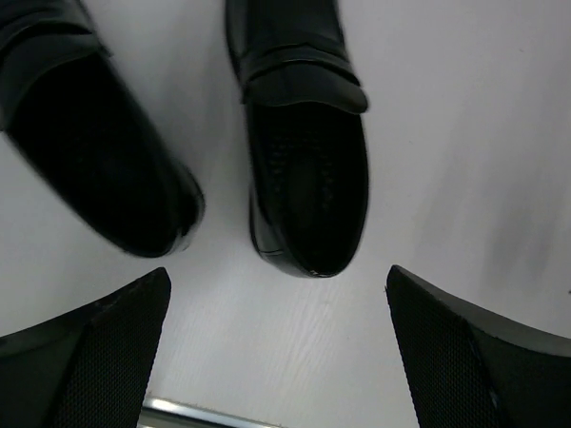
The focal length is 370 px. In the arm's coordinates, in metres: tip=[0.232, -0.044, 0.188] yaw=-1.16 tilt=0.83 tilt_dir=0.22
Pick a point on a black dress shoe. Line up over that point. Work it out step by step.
Black dress shoe: at (304, 99)
Going straight down, the gripper lands at: (237, 237)
Error right in the picture ≈ 0.033 m
Error up in the picture ≈ 0.093 m
Picture right, in the arm's axes = (cos(yaw), sin(yaw)) = (cos(-1.16), sin(-1.16)) = (0.399, -0.917)
Picture up, in the arm's axes = (-sin(yaw), cos(yaw)) = (0.917, 0.399)
Move = error right * picture right + error up * picture up = 0.033 * (0.399, -0.917) + 0.093 * (0.917, 0.399) = (0.098, 0.007) m
New position = tip + move = (0.232, -0.044) + (0.098, 0.007) = (0.330, -0.037) m
Length of the move = sqrt(0.098^2 + 0.007^2) = 0.098 m
Lined up before moving (within 0.02 m)? 0.098 >= 0.02, so no
